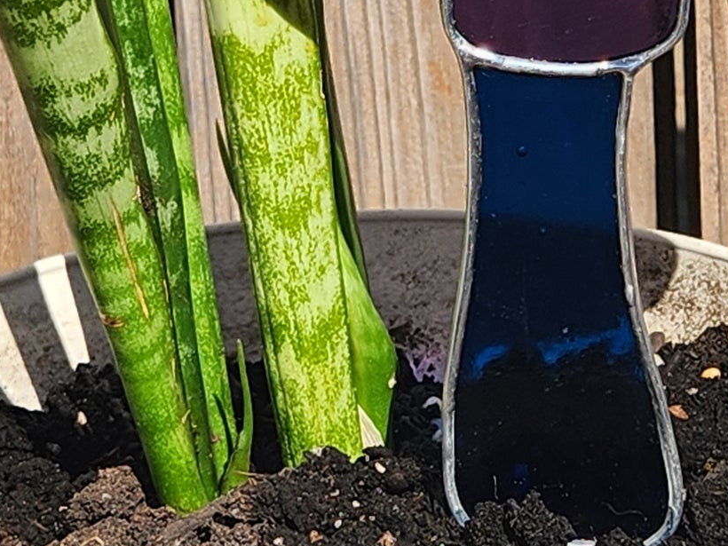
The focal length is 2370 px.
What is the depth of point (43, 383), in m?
0.48
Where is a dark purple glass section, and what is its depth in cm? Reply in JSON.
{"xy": [565, 5], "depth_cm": 40.4}
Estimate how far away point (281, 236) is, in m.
0.42
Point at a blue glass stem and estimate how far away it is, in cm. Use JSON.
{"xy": [554, 315], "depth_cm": 41.6}
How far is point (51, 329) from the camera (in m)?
0.49
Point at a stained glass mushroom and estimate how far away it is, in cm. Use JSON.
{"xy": [573, 0], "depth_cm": 40.4}
